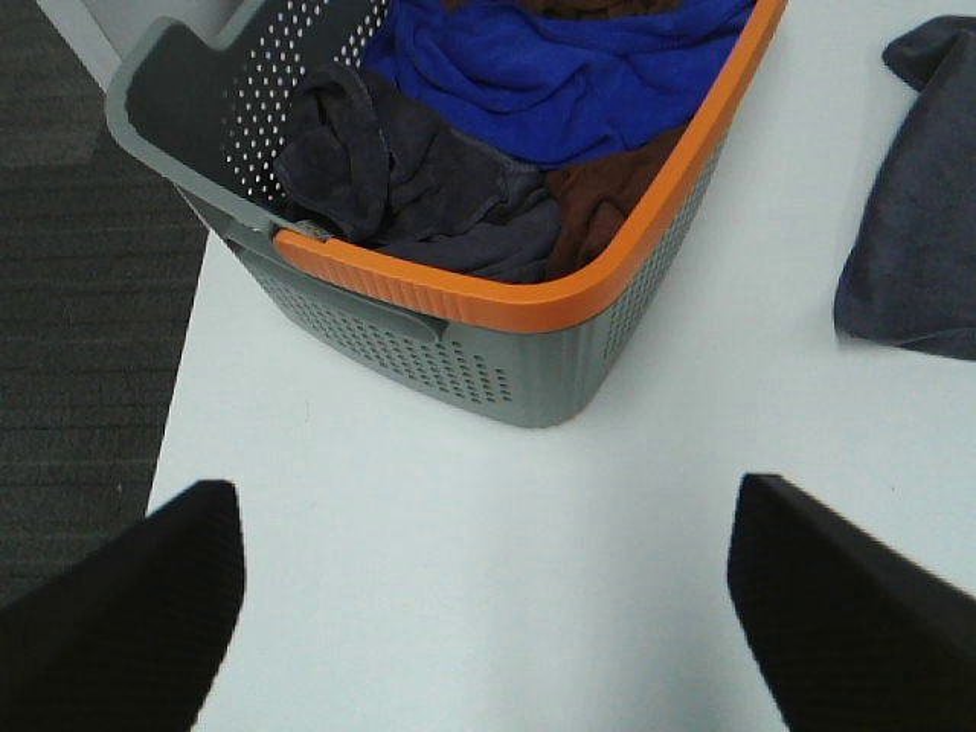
1. do i go right to grab the basket located at (520, 354)? Return a boolean.
True
2. Is the blue cloth located at (560, 92) rightward of where the gripper currently is? Return a boolean.
True
3. From the tips of the fingers, how far forward along the approach axis is the blue cloth located at (560, 92)?
43.7 centimeters.
4. What is the remaining forward travel for the fingers to reach the basket located at (520, 354)?
21.4 centimeters.
